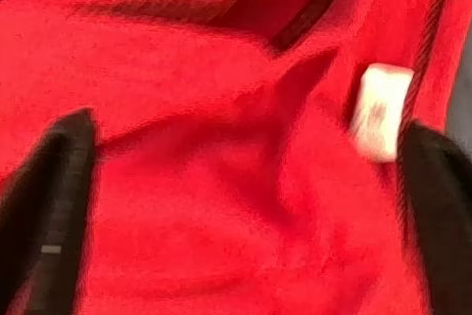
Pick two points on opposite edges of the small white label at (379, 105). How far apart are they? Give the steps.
Physical size ≈ 2.8 cm
Opposite edges: (369, 158), (388, 65)
Apparent size = √((388 − 369)² + (158 − 65)²) = 95 px
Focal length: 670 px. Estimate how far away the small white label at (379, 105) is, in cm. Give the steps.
Distance = focal length × physical size ÷ apparent size = 670 × 2.8 ÷ 95 = 19.7 cm
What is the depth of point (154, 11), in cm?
18.2
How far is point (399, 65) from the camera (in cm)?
19.1
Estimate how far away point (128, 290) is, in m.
0.193
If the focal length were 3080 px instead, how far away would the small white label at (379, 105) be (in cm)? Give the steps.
Distance = focal length × physical size ÷ apparent size = 3080 × 2.8 ÷ 95 = 90.8 cm
